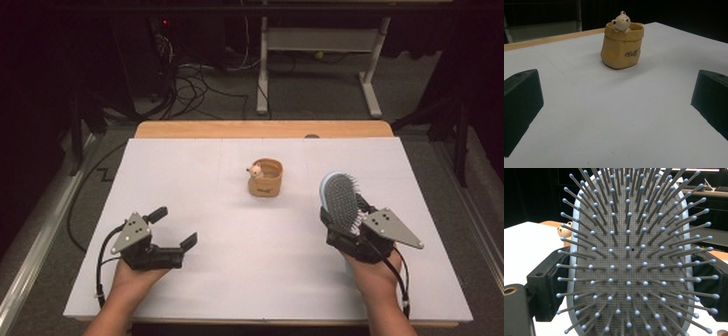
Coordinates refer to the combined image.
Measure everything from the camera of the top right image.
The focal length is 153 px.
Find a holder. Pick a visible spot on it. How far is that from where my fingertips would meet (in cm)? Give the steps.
Where the fingertips would meet: at (616, 77), depth ≈ 10.8 cm
Holder: at (622, 45), depth ≈ 28.0 cm
Ahead = object depth − fingertip depth = 28.0 − 10.8 = 17.2 cm
Right of the fingertips ≈ 1.9 cm
Down from the fingertips ≈ -6.8 cm
Straight-line distance = √(ahead² + right² + down²) = √(17.2² + 1.9² + (-6.8)²) = 18.6 cm
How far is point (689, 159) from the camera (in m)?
0.163
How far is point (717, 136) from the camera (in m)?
0.191
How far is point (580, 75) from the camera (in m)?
0.283
